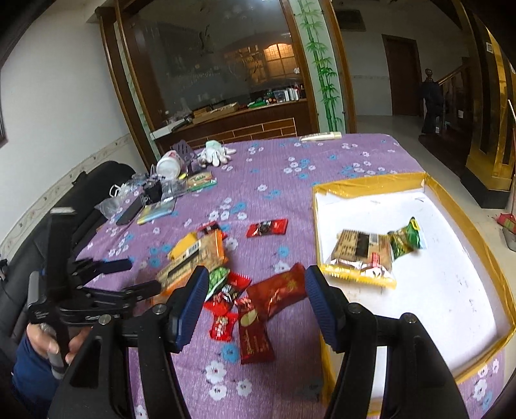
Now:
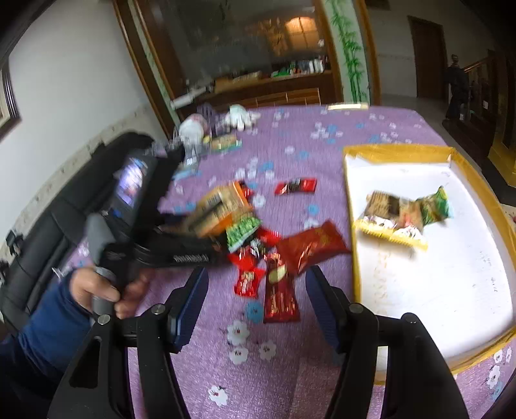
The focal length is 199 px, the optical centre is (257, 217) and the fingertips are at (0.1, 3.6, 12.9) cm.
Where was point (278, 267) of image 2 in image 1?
[248, 312]
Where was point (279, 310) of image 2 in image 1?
[254, 350]
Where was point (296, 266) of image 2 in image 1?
[266, 310]
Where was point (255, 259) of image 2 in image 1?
[228, 304]
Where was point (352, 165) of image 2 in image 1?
[323, 203]
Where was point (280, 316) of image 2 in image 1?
[255, 357]
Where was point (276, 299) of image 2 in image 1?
[250, 341]
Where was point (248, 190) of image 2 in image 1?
[222, 233]
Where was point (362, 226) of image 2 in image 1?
[329, 270]
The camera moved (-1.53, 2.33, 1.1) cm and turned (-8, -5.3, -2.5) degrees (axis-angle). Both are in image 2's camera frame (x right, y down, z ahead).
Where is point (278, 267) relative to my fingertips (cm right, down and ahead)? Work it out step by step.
In image 1: (248, 312)
Lens distortion: small
With the camera's turn undone = (248, 312) rotated by (8, 5.3, 2.5) degrees = (263, 280)
Disparity in x = 263 - 278 = -15 px
Pixels from centre = 263 - 257 = 6 px
Depth = (focal length · move right - pixels from centre · move ahead) / disparity = (199 · (-1.53) - 6 · 1.1) / (-15) = (-304.47 - 6.6) / (-15) = -311.07 / (-15) = 20.7 cm
Right of the camera = (x - centre x) · depth / focal length = (278 - 257) · 20.7 / 199 = 2.2 cm
Down from the camera = (y - centre y) · depth / focal length = (267 - 217) · 20.7 / 199 = 5.2 cm
Offset = (right, down, depth) - fingertips = (2.2, 5.2, 20.7) - (0.1, 3.6, 12.9) = (2.1, 1.6, 7.8) cm
Is that point where the fingertips would close? no
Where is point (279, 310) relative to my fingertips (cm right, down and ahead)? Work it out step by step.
In image 1: (254, 350)
Lens distortion: too large to triangulate
Depth by eye ≈ 17.5 cm
Right of the camera ≈ 2.1 cm
Down from the camera ≈ 8.9 cm
Offset = (right, down, depth) - fingertips = (2.1, 8.9, 17.5) - (0.1, 3.6, 12.9) = (2.0, 5.3, 4.6) cm
Is that point where the fingertips would close? no
